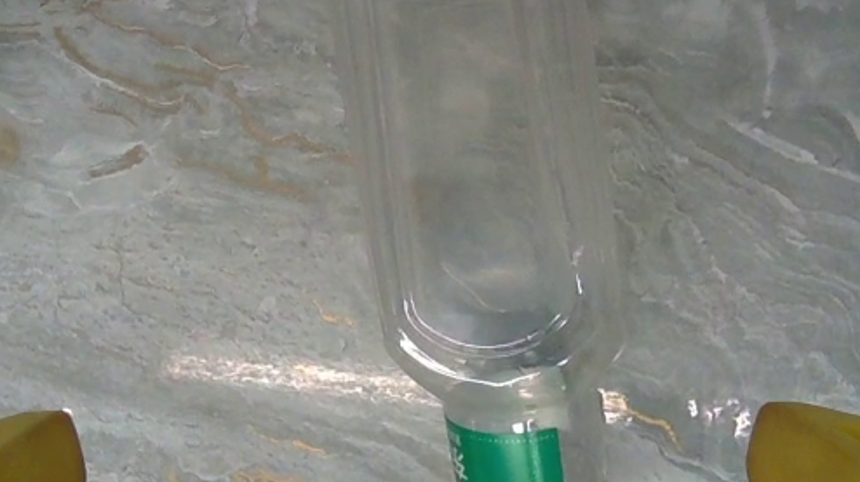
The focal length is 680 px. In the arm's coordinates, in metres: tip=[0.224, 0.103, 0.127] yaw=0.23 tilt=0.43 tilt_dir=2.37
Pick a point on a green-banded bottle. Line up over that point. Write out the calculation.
Green-banded bottle: pixel (477, 202)
Going straight down, the gripper lands at: (505, 272)
Error right in the picture ≈ -0.008 m
Error up in the picture ≈ 0.021 m
Picture right, in the arm's axes = (cos(yaw), sin(yaw)) = (cos(0.23), sin(0.23)) = (0.974, 0.228)
Picture up, in the arm's axes = (-sin(yaw), cos(yaw)) = (-0.228, 0.974)
Move = error right × picture right + error up × picture up = -0.008 × (0.974, 0.228) + 0.021 × (-0.228, 0.974) = (-0.013, 0.019) m
Target = tip + move = (0.224, 0.103) + (-0.013, 0.019) = (0.211, 0.122) m
Distance to move = √((-0.013)² + 0.019²) = 0.023 m
Lined up already (within 0.02 m)? 0.023 ≥ 0.02, so no
